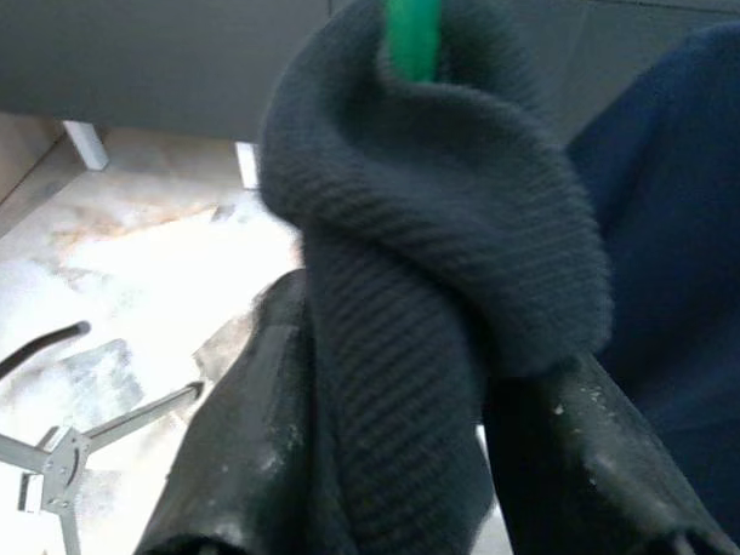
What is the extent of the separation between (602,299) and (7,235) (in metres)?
1.191

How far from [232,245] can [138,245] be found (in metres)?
0.187

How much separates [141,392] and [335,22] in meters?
0.831

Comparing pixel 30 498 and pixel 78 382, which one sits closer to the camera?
pixel 30 498

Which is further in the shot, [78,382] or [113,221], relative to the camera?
[113,221]

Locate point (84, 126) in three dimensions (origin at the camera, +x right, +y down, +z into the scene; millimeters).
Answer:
(-589, -312, 1006)

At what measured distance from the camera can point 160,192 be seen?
106.7 centimetres

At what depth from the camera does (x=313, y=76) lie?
6.4cm

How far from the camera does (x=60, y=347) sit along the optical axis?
0.826 metres

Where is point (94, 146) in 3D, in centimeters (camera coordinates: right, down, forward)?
(-59.5, -28.3, 105.1)

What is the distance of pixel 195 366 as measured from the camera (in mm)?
814

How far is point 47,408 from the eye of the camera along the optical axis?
758mm

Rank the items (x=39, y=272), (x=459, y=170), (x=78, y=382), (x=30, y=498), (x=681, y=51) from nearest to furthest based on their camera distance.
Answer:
(x=459, y=170)
(x=681, y=51)
(x=30, y=498)
(x=78, y=382)
(x=39, y=272)

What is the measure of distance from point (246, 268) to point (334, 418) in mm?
915

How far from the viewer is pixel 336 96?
63 millimetres

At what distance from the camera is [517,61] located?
66 millimetres

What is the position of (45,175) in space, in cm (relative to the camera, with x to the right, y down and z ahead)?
(-72.6, -22.9, 108.8)

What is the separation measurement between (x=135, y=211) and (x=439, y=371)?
1106mm

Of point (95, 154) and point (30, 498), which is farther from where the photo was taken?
point (95, 154)

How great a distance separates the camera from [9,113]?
929 millimetres

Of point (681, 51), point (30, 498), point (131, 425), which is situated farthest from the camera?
point (131, 425)

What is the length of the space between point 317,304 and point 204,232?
0.998 metres

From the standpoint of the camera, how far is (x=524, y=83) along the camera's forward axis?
0.217 ft
